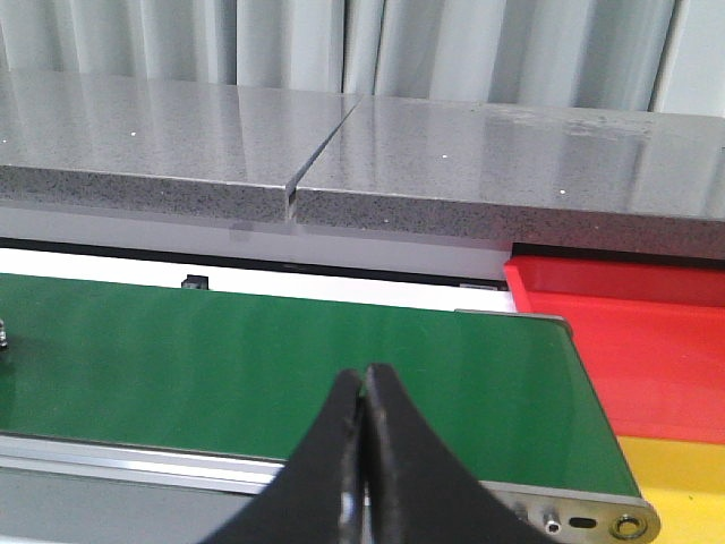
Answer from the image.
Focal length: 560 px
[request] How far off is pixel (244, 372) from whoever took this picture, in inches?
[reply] 12.4 in
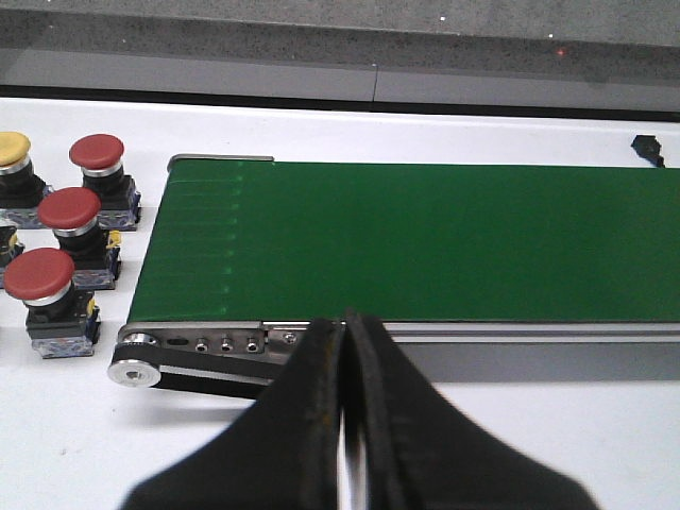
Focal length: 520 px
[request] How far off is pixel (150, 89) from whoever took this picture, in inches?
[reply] 22.3 in
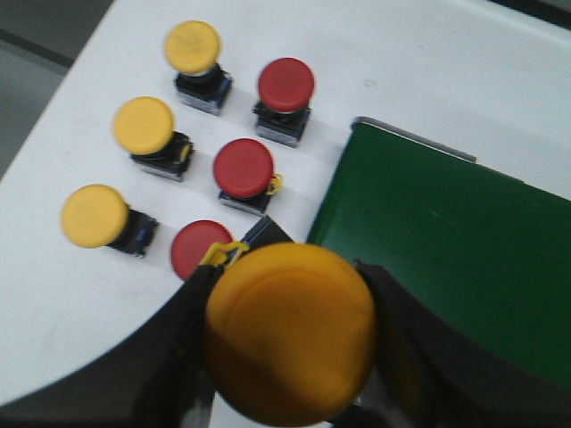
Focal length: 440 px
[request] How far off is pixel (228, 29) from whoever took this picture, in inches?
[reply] 14.7 in
